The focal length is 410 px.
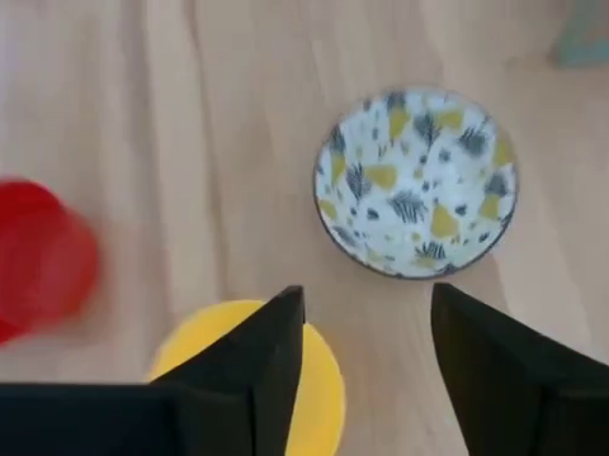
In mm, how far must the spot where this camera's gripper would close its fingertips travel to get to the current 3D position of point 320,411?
169

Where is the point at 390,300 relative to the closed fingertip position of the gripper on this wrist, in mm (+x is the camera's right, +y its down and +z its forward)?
(44, 32, 174)

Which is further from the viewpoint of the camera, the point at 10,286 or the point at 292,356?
the point at 10,286

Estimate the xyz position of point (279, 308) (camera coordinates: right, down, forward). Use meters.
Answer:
(-0.005, 0.017, 0.089)

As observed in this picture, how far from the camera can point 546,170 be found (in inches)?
11.20

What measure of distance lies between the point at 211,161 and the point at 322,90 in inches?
4.12

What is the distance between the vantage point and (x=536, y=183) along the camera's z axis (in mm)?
284

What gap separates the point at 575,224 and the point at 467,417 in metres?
0.249

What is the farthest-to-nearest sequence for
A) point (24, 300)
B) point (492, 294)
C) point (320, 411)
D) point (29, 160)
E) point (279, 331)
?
1. point (29, 160)
2. point (24, 300)
3. point (492, 294)
4. point (320, 411)
5. point (279, 331)

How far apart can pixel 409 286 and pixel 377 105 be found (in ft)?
0.411

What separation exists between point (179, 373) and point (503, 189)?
0.774ft

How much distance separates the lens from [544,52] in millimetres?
303

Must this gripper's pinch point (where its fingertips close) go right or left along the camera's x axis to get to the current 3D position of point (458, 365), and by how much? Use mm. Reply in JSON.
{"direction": "right", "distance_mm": 17}

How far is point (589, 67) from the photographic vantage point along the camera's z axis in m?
0.295

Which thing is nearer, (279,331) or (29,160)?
(279,331)

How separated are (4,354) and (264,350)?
34.3cm

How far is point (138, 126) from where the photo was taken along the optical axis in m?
0.345

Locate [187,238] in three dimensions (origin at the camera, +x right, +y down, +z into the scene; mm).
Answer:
(-89, 8, 317)

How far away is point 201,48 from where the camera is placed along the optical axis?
1.155 feet

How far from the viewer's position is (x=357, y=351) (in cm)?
27.9

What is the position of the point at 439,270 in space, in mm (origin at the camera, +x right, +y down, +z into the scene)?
(81, 25, 242)

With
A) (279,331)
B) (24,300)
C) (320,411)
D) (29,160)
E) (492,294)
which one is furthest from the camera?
(29,160)

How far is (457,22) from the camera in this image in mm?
320

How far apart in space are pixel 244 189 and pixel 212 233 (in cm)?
4.1

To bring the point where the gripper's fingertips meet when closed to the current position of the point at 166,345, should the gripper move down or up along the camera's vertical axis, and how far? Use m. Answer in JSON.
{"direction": "down", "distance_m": 0.053}

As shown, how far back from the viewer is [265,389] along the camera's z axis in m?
0.066

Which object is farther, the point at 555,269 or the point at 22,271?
the point at 22,271
